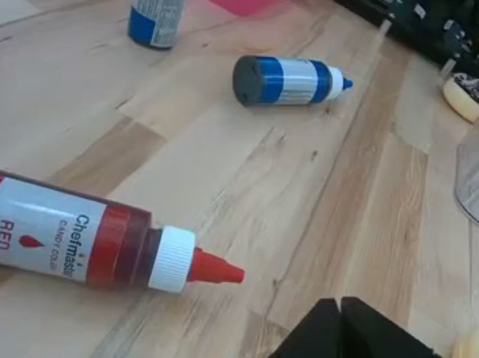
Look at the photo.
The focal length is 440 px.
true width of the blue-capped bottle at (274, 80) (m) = 0.033
